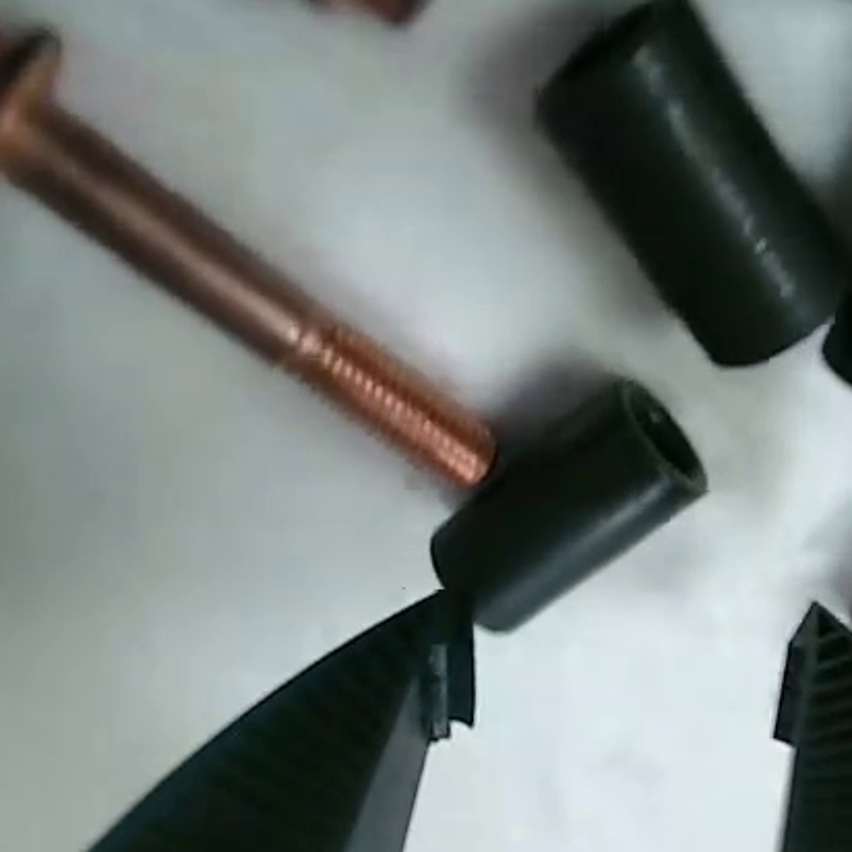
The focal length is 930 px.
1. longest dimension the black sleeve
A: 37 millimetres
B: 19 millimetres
A
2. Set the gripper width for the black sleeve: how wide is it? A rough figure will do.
17 millimetres.
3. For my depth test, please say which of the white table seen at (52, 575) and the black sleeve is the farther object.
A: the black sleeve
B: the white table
B
